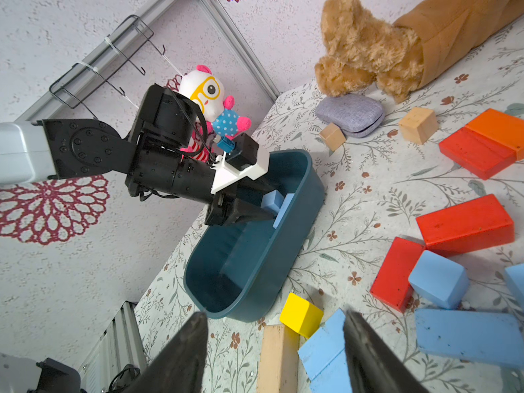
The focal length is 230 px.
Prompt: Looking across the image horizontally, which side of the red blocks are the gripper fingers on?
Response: left

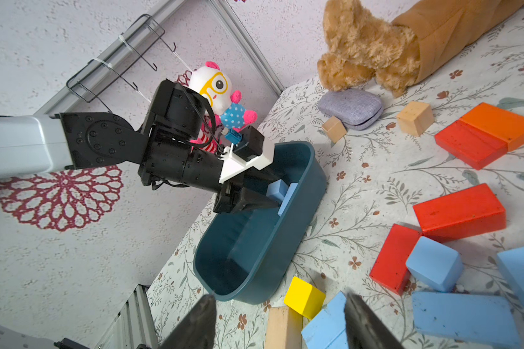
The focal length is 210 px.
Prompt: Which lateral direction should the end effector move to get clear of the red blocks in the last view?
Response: left

